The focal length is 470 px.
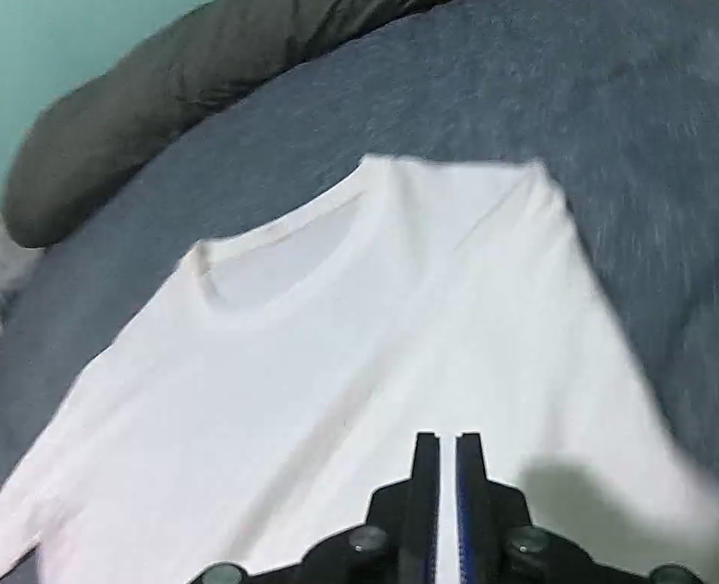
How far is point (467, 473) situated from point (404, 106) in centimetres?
37.5

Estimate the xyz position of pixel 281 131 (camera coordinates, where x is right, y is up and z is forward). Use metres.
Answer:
(-0.096, 0.188, 0.521)

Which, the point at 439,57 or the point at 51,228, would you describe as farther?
the point at 51,228

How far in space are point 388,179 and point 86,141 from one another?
0.808m

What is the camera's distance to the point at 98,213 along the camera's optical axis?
859mm

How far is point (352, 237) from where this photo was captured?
1.023ft

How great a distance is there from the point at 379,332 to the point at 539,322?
8.9 centimetres

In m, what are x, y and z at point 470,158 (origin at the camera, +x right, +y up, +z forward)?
(0.074, 0.094, 0.308)

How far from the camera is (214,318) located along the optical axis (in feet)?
1.146

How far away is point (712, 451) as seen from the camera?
130 millimetres

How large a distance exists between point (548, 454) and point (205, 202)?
18.36 inches

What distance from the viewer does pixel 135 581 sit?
0.236m

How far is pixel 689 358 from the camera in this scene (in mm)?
156

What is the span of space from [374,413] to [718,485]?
157 mm

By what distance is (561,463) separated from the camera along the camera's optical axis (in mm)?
153

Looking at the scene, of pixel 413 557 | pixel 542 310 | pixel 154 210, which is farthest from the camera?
pixel 154 210

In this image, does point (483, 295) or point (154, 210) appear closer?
point (483, 295)

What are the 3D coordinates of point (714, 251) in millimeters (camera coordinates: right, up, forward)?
(165, 23, 173)

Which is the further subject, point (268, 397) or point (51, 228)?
point (51, 228)

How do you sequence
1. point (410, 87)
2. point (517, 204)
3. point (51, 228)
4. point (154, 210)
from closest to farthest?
point (517, 204)
point (410, 87)
point (154, 210)
point (51, 228)

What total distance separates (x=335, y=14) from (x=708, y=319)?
0.632 meters

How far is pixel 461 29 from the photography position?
0.469m

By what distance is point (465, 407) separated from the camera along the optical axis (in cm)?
19.2
